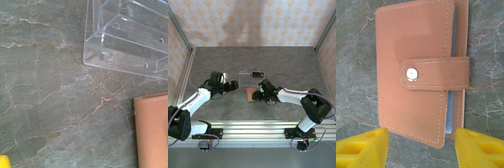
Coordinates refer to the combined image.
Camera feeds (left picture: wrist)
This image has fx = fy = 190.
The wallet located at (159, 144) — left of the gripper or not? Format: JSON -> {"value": false}
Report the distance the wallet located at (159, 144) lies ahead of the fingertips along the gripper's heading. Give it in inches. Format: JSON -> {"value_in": 3.8}
